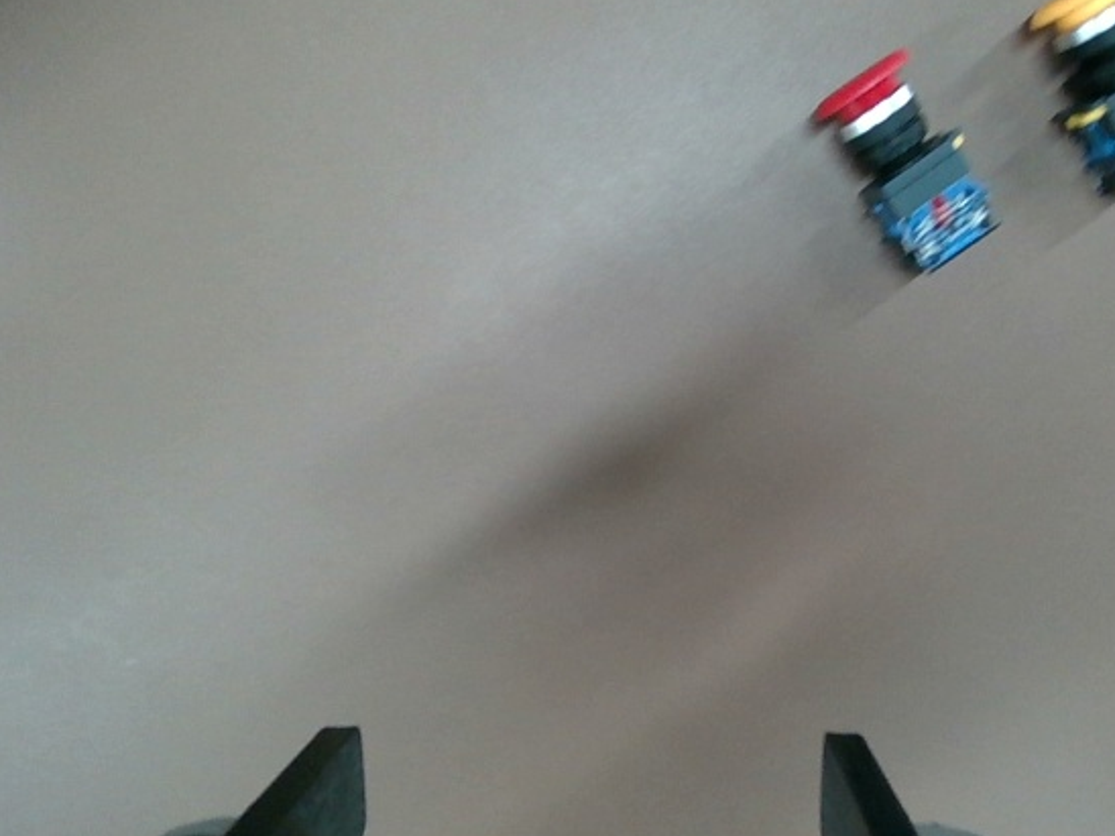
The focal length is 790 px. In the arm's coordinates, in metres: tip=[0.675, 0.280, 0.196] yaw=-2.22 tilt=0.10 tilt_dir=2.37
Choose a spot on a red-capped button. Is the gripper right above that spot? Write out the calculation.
Red-capped button: pixel (906, 153)
Going straight down, the gripper lands at: (629, 503)
Offset right in the picture ≈ 0.110 m
Offset up in the picture ≈ 0.145 m
Picture right, in the arm's axes = (cos(yaw), sin(yaw)) = (cos(-2.22), sin(-2.22)) = (-0.605, -0.797)
Picture up, in the arm's axes = (-sin(yaw), cos(yaw)) = (0.797, -0.605)
Move = offset right * picture right + offset up * picture up = 0.110 * (-0.605, -0.797) + 0.145 * (0.797, -0.605) = (0.049, -0.175) m
New position = tip + move = (0.675, 0.280) + (0.049, -0.175) = (0.724, 0.105) m
Distance to move = sqrt(0.049^2 + (-0.175)^2) = 0.182 m
Lined up (within 0.02 m)? 0.182 >= 0.02, so no
